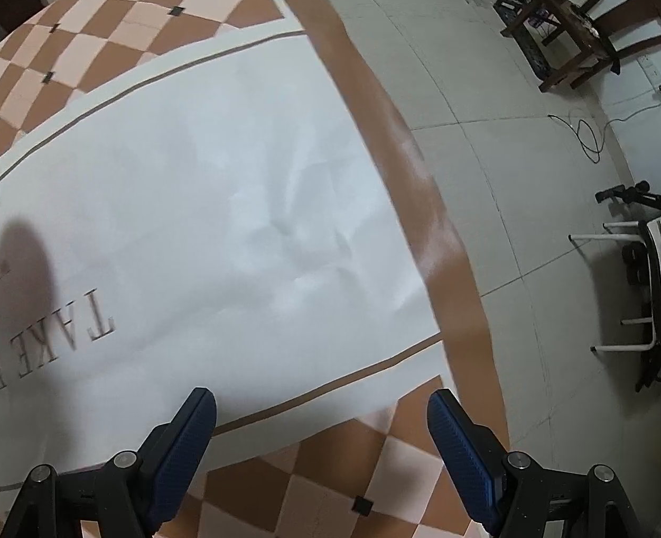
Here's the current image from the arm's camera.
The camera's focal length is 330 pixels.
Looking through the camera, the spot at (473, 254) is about 37.1 inches away.
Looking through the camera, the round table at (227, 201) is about 5.6 inches away.
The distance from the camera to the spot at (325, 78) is 6.3 inches.
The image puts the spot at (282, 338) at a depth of 5.5 inches.
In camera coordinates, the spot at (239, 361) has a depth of 5.4 inches.
